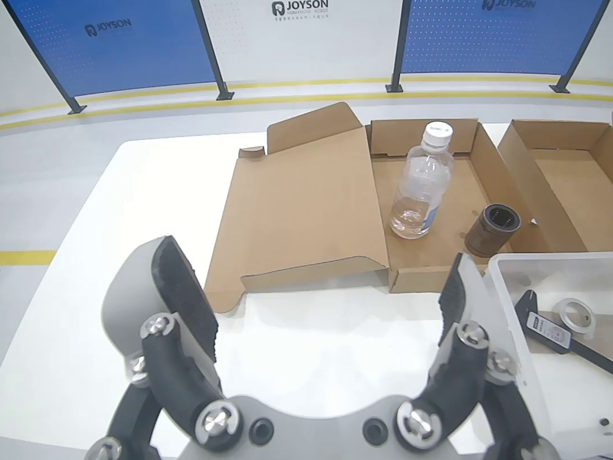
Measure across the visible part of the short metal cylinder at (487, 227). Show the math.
Physical size ≈ 5.0 cm
Endpoints: (477, 218), (505, 243)
Apparent size = sqrt((505 - 477)^2 + (243 - 218)^2) = 38 px
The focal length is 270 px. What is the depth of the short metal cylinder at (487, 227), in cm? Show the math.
Distance = focal length * physical size / apparent size = 270 * 5.0 / 38 = 35.5 cm
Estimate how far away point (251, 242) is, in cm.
43.5
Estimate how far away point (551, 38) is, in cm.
192.8
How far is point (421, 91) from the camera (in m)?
2.199
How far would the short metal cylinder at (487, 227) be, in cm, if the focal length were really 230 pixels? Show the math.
Distance = focal length * physical size / apparent size = 230 * 5.0 / 38 = 30.3 cm
